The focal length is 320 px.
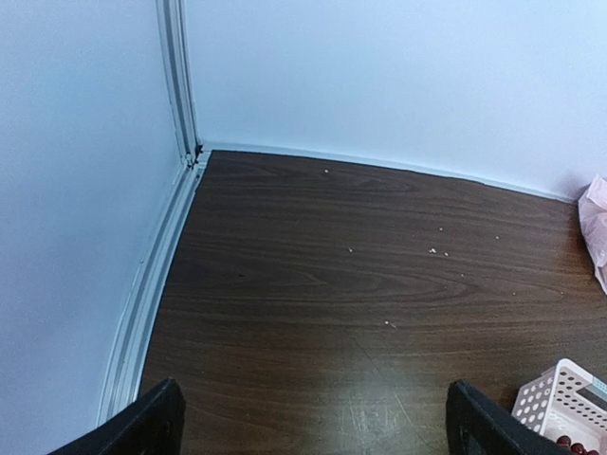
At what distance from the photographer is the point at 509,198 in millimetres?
543

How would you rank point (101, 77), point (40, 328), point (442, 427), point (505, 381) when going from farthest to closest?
point (505, 381) > point (442, 427) > point (101, 77) > point (40, 328)

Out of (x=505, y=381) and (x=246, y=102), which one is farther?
(x=246, y=102)

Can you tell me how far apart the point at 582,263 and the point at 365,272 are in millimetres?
460

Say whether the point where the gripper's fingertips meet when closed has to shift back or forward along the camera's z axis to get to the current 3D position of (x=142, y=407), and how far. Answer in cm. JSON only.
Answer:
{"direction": "back", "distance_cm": 2.3}

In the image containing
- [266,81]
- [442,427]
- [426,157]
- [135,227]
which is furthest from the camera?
[426,157]

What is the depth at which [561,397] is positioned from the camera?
281 mm

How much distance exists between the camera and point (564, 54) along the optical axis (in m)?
0.357

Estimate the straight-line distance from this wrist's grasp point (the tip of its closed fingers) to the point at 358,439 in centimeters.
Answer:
24.8

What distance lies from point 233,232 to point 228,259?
0.043 m

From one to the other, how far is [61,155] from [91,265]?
4.93 inches

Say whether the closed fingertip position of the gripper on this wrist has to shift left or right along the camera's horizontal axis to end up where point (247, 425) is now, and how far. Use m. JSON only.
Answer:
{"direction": "left", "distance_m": 0.067}

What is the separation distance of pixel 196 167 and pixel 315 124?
8.39 inches

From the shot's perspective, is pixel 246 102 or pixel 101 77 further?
pixel 246 102

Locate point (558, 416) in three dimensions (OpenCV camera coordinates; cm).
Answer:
(32.6, 23.8, 28.8)

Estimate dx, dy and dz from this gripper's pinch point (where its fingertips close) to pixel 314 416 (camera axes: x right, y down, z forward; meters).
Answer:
(0.002, 0.132, 0.200)

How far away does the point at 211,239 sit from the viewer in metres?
0.415

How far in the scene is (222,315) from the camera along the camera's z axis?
351 mm

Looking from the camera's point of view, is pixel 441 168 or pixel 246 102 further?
pixel 441 168

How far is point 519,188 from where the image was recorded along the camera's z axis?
573 mm

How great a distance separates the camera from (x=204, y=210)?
0.442 meters

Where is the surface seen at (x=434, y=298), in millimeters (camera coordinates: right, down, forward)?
(162, 81, 394)

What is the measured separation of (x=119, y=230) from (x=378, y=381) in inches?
14.05

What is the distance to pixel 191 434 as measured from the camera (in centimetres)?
26.5

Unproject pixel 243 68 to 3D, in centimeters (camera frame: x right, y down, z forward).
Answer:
(-10.7, -26.3, 44.4)

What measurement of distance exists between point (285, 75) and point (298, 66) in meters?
0.024

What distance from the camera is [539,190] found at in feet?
1.924
